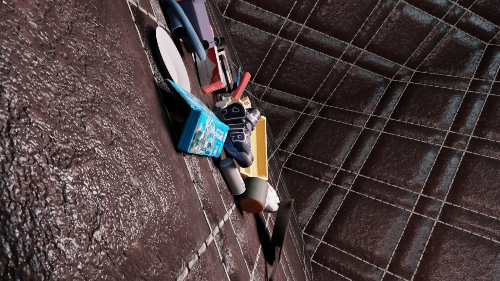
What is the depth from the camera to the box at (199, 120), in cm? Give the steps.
Edge pixels: (166, 79), (219, 156)
Real span across the view ≈ 21.9 cm
Apparent span = √((219 - 166)² + (156 - 79)²) = 93 px
Focal length ≈ 360 px
Distance = focal length · real span / apparent span = 360 · 21.9 / 93 = 84.8 cm
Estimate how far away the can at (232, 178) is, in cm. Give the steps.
Edge pixels: (223, 159), (241, 194)
Real span across the view ≈ 11.2 cm
Apparent span = √((241 - 223)² + (194 - 159)²) = 39 px
Distance = focal length · real span / apparent span = 360 · 11.2 / 39 = 103.4 cm
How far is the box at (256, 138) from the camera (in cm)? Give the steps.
Edge pixels: (247, 96), (250, 177)
Real span across the view ≈ 28.5 cm
Apparent span = √((250 - 247)² + (177 - 96)²) = 81 px
Distance = focal length · real span / apparent span = 360 · 28.5 / 81 = 126.7 cm
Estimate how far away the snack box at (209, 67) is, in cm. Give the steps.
Edge pixels: (206, 49), (217, 90)
Real span across the view ≈ 14.1 cm
Apparent span = √((217 - 206)² + (90 - 49)²) = 42 px
Distance = focal length · real span / apparent span = 360 · 14.1 / 42 = 120.9 cm
